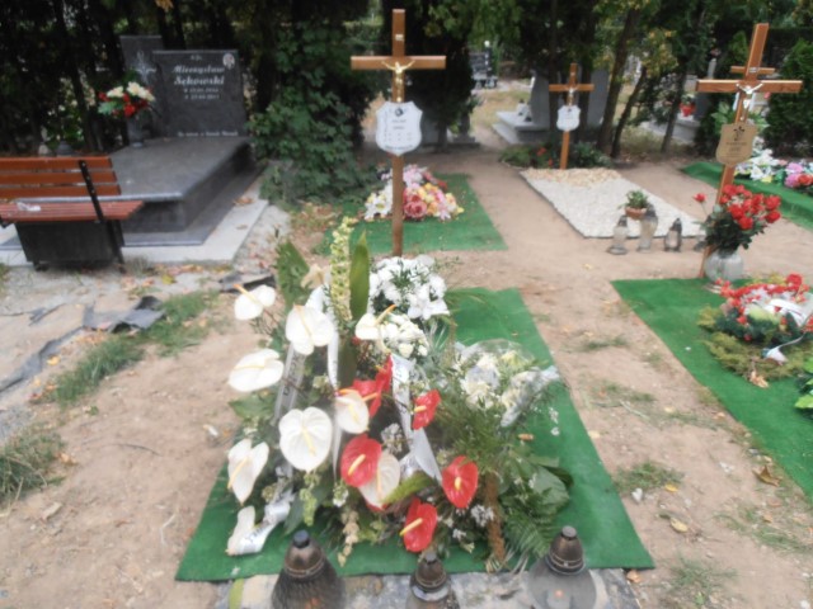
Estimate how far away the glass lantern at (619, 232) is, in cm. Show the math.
Edges: (626, 215), (614, 255)
Real size ≈ 32.4 cm
Size in the image = sqrt((626 - 614)^2 + (255 - 215)^2) = 42 px
Focal length ≈ 560 px
Distance from the camera = focal length * real size / size in the image = 560 * 32.4 / 42 = 432.0 cm
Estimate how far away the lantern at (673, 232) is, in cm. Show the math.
Edges: (677, 217), (675, 251)
Real size ≈ 23.8 cm
Size in the image = sqrt((677 - 675)^2 + (251 - 217)^2) = 34 px
Distance from the camera = focal length * real size / size in the image = 560 * 23.8 / 34 = 392.0 cm
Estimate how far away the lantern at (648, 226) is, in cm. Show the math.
Edges: (650, 206), (645, 250)
Real size ≈ 30.7 cm
Size in the image = sqrt((650 - 645)^2 + (250 - 206)^2) = 44 px
Distance from the camera = focal length * real size / size in the image = 560 * 30.7 / 44 = 390.7 cm
